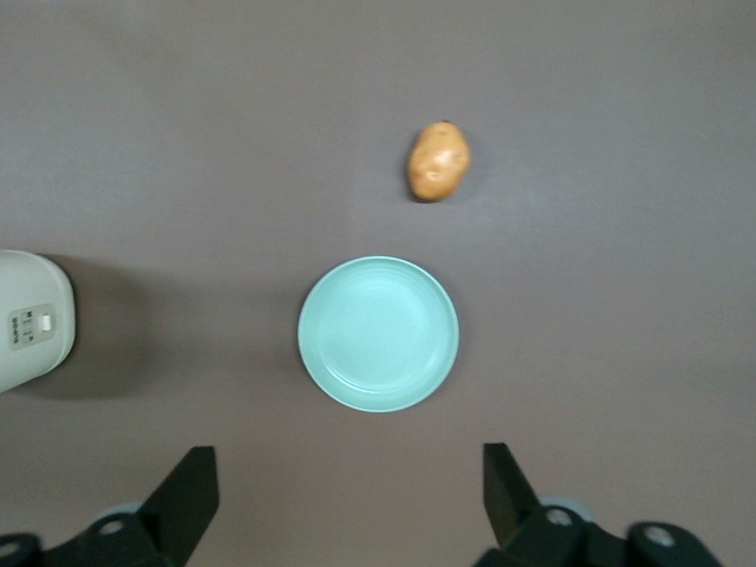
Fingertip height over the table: 43 cm.
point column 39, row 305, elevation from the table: 7 cm.
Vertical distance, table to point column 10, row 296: 11 cm.
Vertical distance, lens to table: 58 cm.
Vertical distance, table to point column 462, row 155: 5 cm.
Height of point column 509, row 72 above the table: 0 cm.
